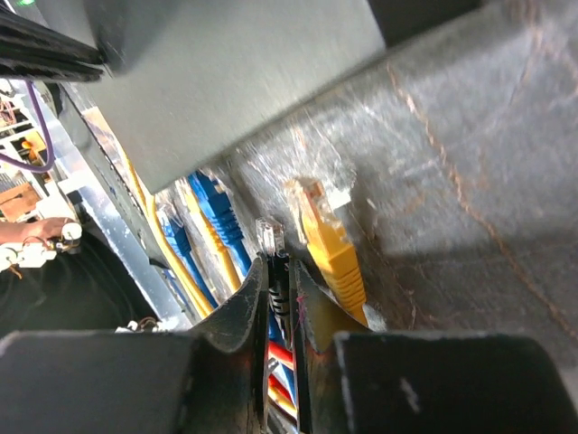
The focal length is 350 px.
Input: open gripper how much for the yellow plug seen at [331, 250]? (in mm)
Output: 12 millimeters
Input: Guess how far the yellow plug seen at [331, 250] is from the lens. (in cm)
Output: 9.9 centimeters
